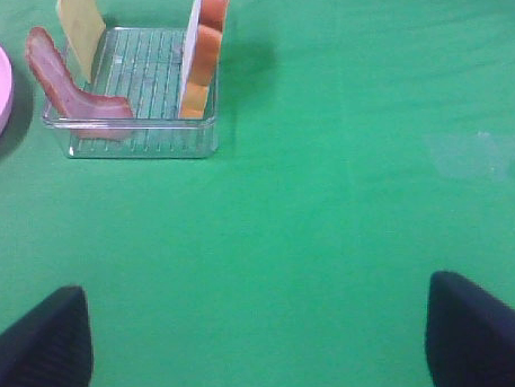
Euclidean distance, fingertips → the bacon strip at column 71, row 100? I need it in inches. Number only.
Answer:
15.1
